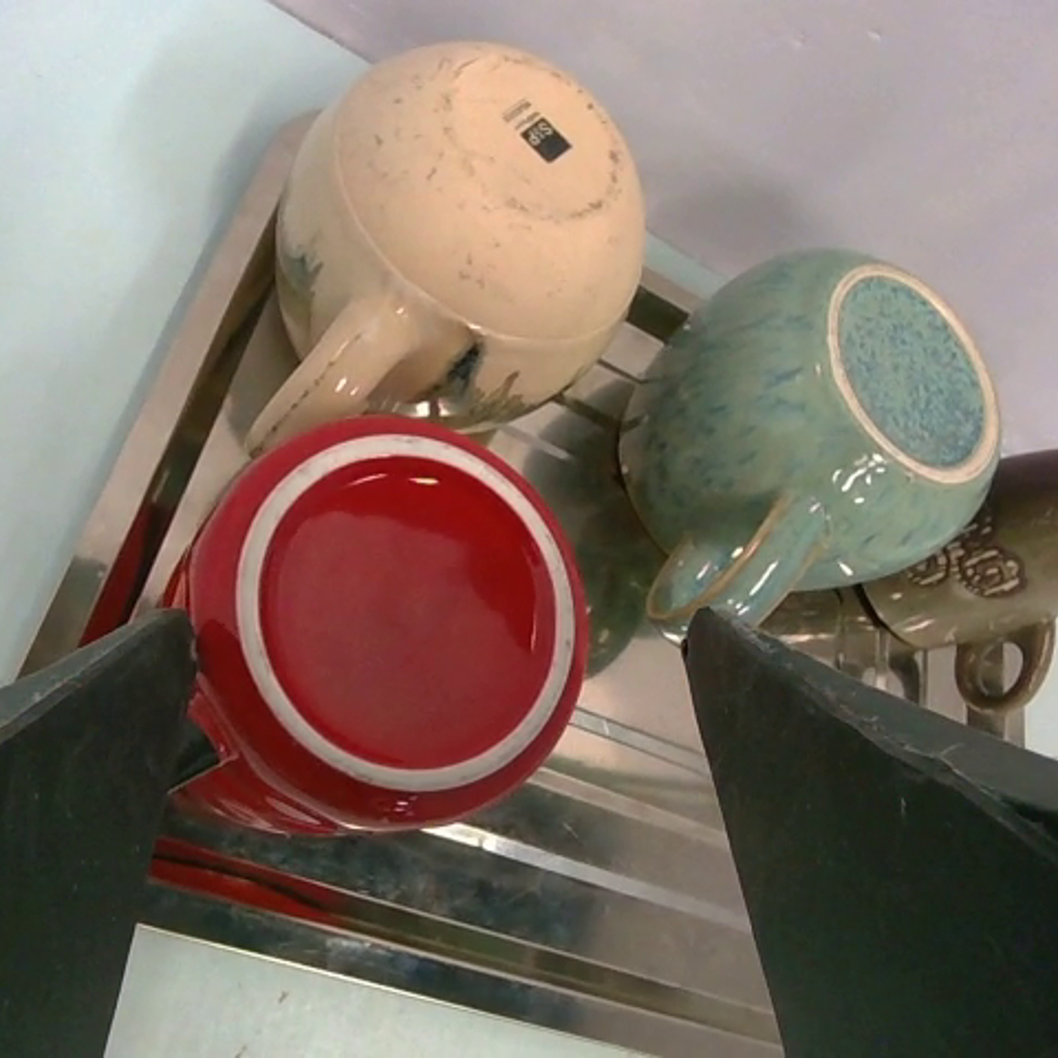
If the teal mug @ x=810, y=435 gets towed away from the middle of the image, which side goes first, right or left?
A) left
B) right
B) right
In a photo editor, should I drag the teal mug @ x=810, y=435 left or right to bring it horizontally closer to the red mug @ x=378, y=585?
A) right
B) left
B) left
